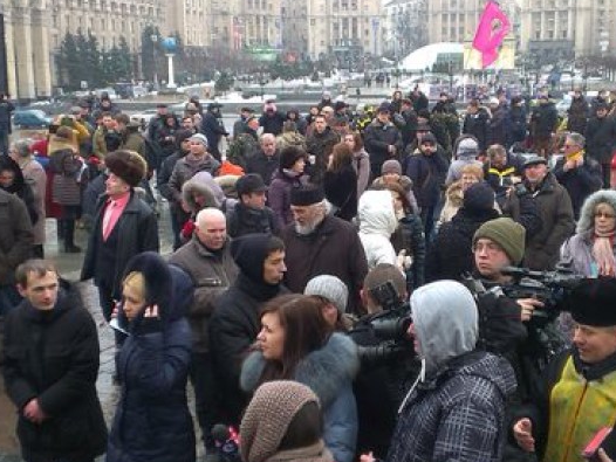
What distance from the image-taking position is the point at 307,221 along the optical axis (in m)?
5.25

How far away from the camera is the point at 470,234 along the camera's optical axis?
563 cm

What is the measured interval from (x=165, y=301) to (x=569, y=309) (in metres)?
1.66

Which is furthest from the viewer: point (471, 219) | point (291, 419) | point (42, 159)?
point (42, 159)

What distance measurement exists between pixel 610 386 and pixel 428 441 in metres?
0.64

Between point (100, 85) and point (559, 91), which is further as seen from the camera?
point (100, 85)

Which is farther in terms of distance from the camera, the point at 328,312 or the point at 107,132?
the point at 107,132

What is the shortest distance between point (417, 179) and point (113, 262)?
4573 millimetres

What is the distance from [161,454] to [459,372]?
1481 mm

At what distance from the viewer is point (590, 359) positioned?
2939 millimetres

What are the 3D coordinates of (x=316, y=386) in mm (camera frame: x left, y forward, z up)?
(-33, 3208, -578)

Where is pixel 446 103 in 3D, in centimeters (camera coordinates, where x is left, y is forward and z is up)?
(-258, 1598, 237)

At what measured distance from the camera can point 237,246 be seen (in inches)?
169

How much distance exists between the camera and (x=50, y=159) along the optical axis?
11325 mm

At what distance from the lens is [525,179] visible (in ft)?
23.5

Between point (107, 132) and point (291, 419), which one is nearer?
point (291, 419)

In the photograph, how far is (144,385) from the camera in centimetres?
363

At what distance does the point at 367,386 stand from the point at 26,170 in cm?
637

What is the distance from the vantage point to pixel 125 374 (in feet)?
12.1

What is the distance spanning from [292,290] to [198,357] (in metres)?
0.73

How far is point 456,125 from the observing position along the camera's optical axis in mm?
15825

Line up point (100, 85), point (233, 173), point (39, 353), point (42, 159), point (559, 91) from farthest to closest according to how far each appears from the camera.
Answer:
point (100, 85)
point (559, 91)
point (42, 159)
point (233, 173)
point (39, 353)

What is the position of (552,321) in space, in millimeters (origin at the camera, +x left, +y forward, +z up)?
(-1052, 3702, -388)
